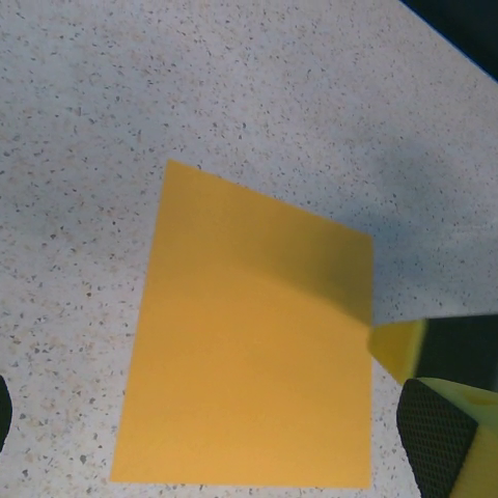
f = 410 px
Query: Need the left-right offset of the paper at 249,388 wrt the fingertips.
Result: 3.1cm right, more or less.
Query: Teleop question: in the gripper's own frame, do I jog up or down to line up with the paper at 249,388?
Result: It's down in the gripper's frame.
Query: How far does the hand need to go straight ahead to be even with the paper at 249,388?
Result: Roughly 12.6cm ahead of the tips.
